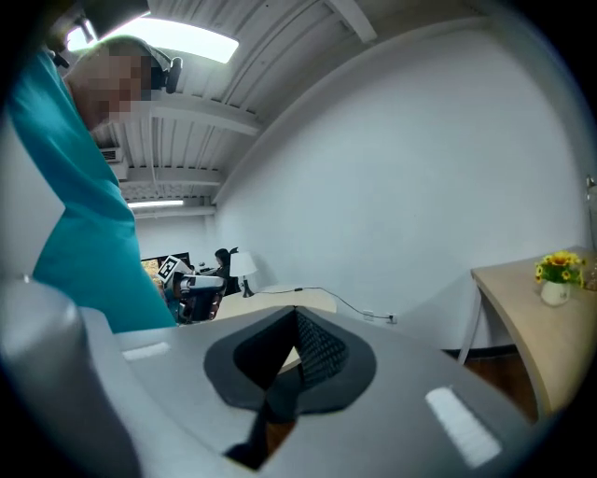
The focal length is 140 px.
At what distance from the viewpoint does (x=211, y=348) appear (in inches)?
2.43

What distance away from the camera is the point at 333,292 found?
4.467 feet
